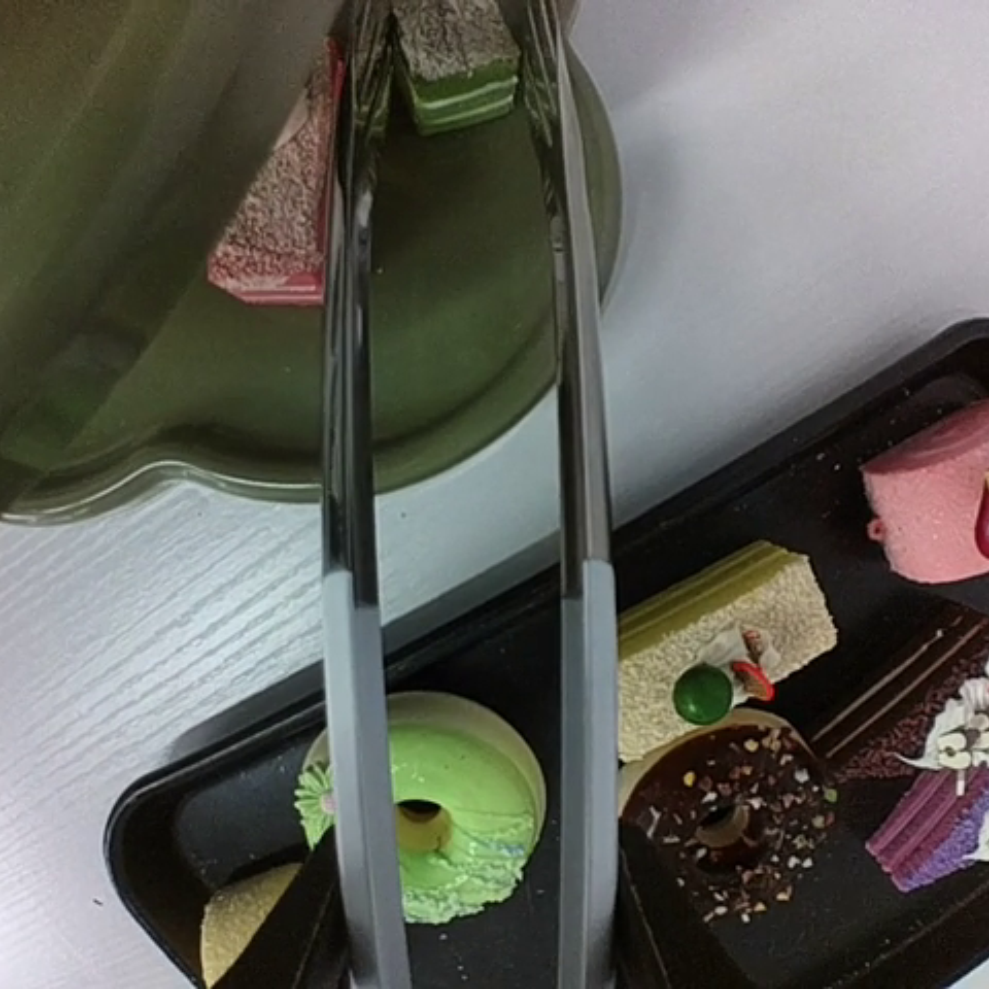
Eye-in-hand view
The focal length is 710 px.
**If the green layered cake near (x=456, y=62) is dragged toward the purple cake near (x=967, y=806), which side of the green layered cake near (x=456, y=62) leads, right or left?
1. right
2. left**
1.

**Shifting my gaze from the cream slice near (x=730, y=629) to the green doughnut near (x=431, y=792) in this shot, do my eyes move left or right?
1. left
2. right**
1.

